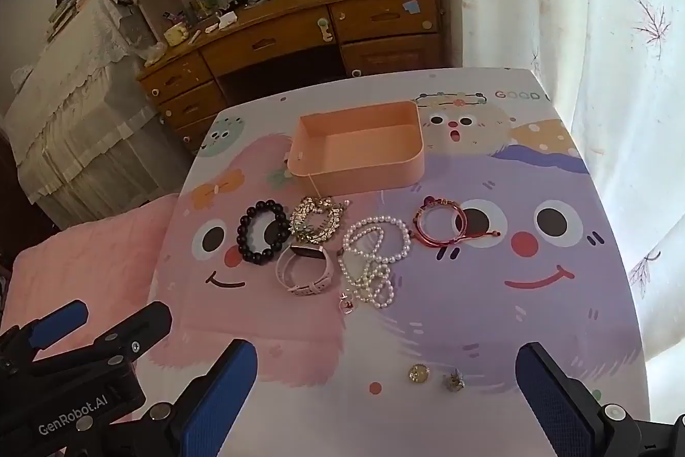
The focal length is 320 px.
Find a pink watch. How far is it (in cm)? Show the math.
Pixel: (293, 251)
Endpoints: (303, 295), (305, 244)
Apparent size = √((305 − 303)² + (295 − 244)²) = 51 px
Actual size ≈ 5.9 cm
Distance = focal length × actual size ÷ apparent size = 320 × 5.9 ÷ 51 = 37.0 cm
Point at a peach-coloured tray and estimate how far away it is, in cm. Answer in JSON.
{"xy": [359, 150], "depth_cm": 44.3}
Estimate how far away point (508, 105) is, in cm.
45.3
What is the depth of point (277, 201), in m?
0.426
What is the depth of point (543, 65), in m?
0.431
